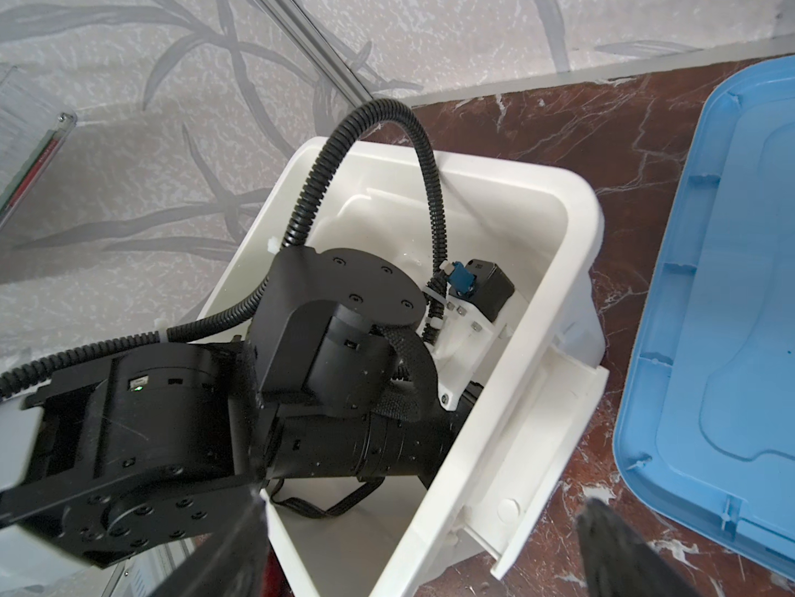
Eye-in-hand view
### What is the vertical displacement of the white bin seen at x=524, y=218 from the gripper axis in the tool frame (cm)? Round it.
It's 3 centimetres up.

### What forward advance puts the fingertips level with the white bin seen at x=524, y=218 (cm)? Round it.
Still 16 centimetres.

### How far is the white bin seen at x=524, y=218 displaced sideways from the gripper fingers (cm)? Round it.
That's 7 centimetres right.

### Sideways adjustment for the blue lid seen at x=788, y=431 (cm)? Round it.
Around 23 centimetres right.

### Robot self-check: advance 5 centimetres in gripper direction; still short of the blue lid seen at x=788, y=431? Return a boolean.
True

